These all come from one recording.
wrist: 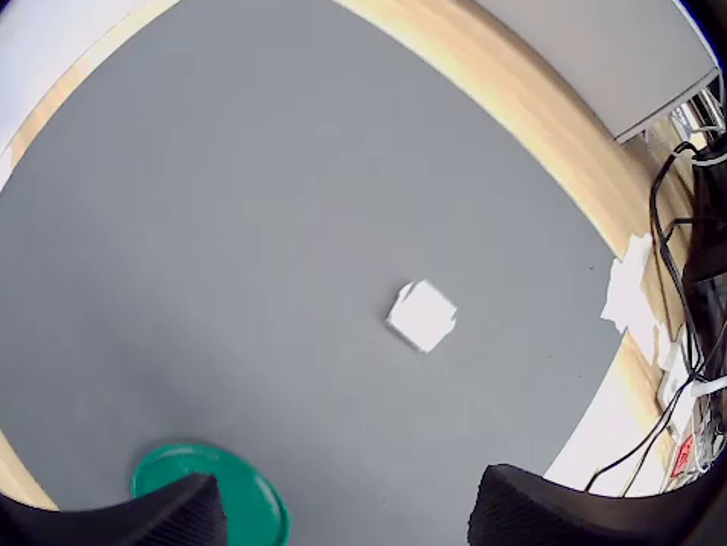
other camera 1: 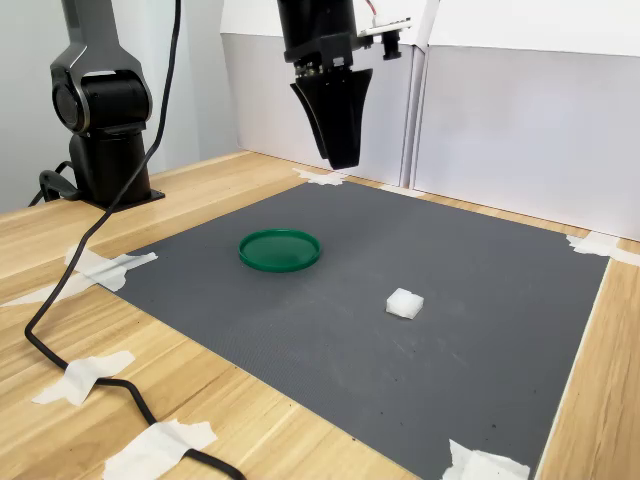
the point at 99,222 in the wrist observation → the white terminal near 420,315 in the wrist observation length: 7 inches
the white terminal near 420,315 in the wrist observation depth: 8 inches
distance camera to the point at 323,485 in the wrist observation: 7 inches
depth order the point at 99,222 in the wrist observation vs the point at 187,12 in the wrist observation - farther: The point at 187,12 in the wrist observation
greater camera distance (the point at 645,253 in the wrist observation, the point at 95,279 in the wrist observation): The point at 645,253 in the wrist observation
